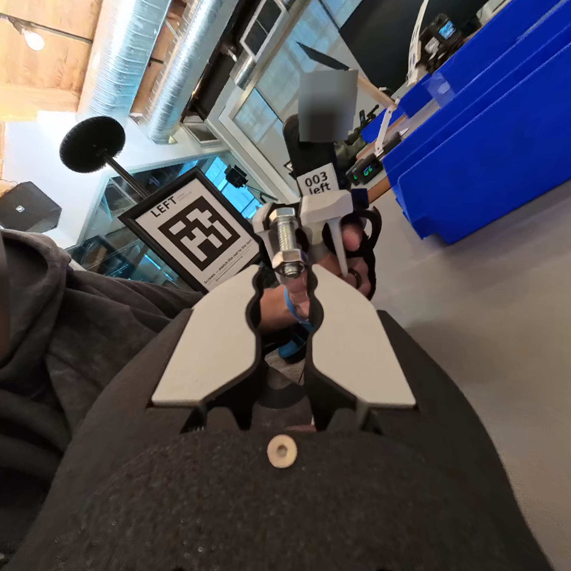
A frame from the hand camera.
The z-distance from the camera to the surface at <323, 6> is 367 cm.
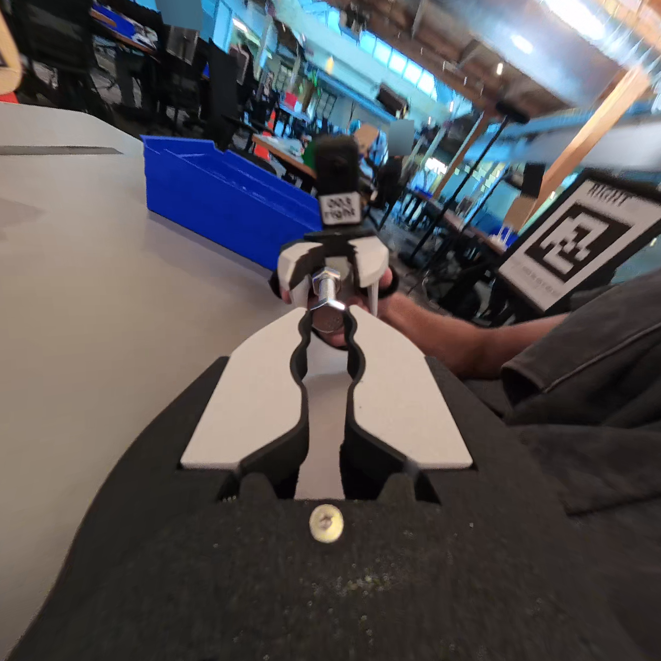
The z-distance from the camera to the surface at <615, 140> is 438 cm.
